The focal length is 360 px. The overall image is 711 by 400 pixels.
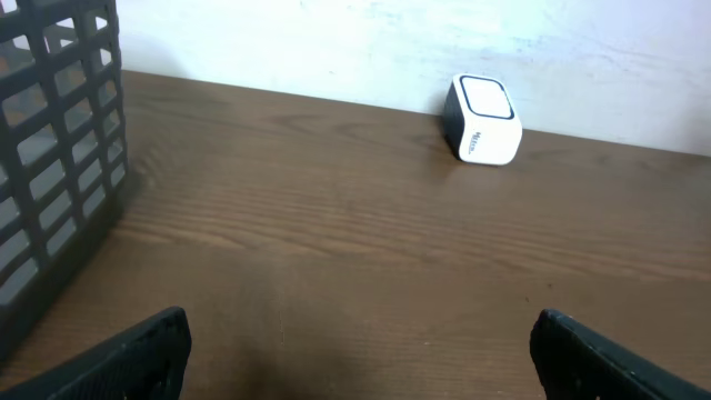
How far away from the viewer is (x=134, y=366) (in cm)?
7.8

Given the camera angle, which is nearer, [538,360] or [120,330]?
[538,360]

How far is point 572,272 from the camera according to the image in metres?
0.37

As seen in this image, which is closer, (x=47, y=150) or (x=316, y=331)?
(x=47, y=150)

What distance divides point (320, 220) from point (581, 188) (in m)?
0.39

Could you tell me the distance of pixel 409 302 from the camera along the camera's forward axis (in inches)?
11.85

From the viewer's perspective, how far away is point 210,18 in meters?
0.52

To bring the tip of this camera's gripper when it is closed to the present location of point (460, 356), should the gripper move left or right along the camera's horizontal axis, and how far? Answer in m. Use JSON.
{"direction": "right", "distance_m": 0.078}

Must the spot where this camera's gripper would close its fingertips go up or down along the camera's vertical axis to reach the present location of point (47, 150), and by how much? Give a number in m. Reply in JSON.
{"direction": "up", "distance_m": 0.062}

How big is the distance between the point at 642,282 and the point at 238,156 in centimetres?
46.2

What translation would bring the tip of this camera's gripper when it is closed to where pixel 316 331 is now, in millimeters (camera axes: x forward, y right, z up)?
(171, -30, -63)

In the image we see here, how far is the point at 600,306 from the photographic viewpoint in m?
0.34

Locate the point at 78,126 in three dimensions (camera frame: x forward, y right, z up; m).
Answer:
(0.226, -0.177, 0.047)

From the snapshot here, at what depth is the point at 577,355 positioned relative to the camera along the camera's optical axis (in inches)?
2.96

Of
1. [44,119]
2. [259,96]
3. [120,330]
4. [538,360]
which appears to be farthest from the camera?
[259,96]

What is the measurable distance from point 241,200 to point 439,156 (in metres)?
0.28

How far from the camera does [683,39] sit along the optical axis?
22.44 inches

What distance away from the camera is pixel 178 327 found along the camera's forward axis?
0.10 metres

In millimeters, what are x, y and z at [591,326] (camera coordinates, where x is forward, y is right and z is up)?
(317, 207, -111)

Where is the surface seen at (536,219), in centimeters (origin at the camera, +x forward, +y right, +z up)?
(43.0, 21.3, -2.2)

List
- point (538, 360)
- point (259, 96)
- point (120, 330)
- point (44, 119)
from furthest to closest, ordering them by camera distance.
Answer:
point (259, 96)
point (120, 330)
point (44, 119)
point (538, 360)

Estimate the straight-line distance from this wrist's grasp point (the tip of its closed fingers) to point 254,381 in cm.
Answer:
17.1

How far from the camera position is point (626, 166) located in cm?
60.1

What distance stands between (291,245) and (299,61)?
34.7cm

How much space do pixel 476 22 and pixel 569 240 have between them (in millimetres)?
345

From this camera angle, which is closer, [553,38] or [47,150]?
[47,150]

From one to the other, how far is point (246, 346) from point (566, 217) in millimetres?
399
